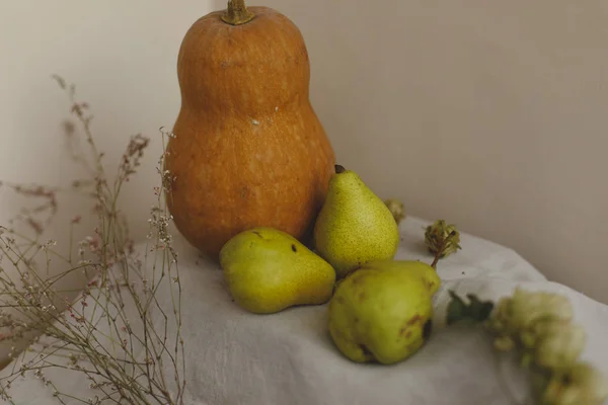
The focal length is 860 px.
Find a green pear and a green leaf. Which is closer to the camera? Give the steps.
Green pear: at (274, 271), depth ≈ 71.7 cm
Green leaf: at (467, 310), depth ≈ 62.7 cm
Compare the depths: 62.7 < 71.7
Closer: green leaf
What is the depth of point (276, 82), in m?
0.772
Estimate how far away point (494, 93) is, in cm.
85.6
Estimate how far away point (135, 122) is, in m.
0.986
